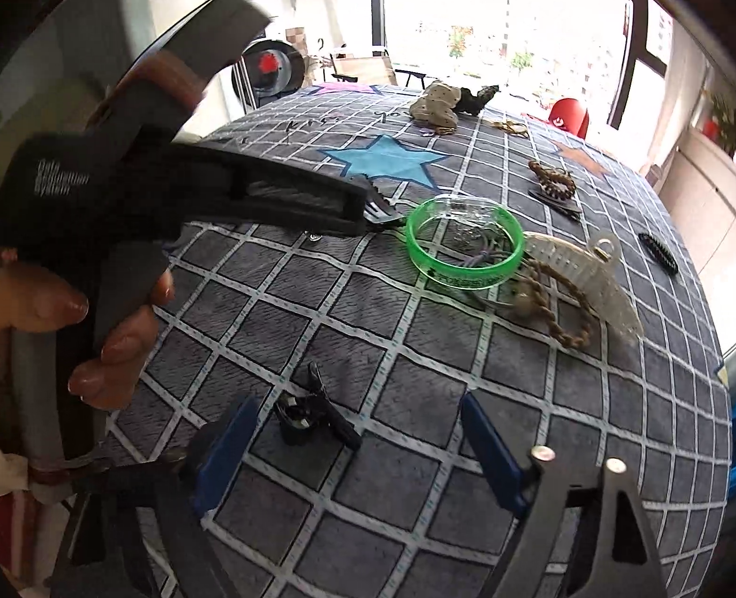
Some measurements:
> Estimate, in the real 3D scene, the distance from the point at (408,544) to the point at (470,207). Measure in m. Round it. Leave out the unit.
0.20
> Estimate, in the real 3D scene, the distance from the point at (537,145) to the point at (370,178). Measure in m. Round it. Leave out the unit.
0.29
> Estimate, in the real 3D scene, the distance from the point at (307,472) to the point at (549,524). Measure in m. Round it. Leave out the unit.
0.09
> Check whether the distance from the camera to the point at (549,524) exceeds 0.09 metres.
nope
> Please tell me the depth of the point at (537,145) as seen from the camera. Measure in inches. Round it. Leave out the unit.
13
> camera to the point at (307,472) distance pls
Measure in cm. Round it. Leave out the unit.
10
